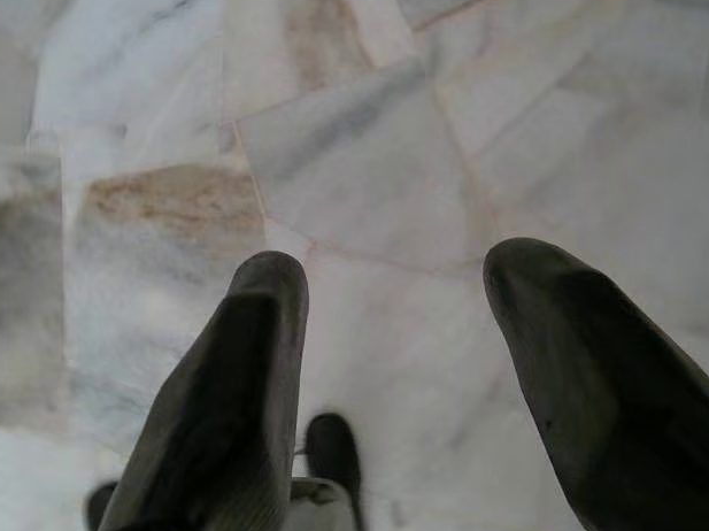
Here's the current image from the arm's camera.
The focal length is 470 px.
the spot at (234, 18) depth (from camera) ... 76.0 cm
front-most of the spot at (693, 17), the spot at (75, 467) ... the spot at (75, 467)
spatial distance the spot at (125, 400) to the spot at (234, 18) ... 62.3 cm
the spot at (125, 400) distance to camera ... 65.4 cm
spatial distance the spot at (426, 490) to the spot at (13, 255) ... 70.2 cm
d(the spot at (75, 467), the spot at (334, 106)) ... 64.6 cm
